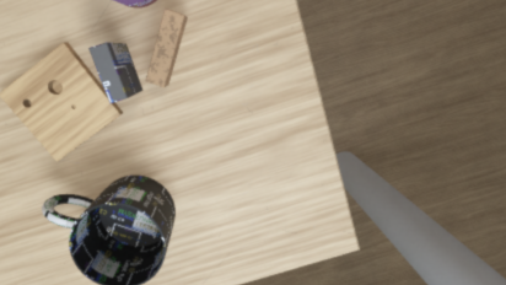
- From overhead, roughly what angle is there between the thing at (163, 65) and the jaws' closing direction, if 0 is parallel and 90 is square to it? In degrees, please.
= 72
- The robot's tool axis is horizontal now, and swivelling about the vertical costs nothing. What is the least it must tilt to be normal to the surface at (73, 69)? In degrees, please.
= 89
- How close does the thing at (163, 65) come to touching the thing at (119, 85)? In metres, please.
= 0.01
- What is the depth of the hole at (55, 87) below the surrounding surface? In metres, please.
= 0.01
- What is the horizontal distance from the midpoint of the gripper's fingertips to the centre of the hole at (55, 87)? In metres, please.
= 0.17
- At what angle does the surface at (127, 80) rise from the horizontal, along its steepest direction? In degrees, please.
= 89
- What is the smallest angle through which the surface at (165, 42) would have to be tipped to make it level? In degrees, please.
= 0
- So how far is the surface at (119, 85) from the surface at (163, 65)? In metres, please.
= 0.05
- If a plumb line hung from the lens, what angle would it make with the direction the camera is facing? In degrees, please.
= 14
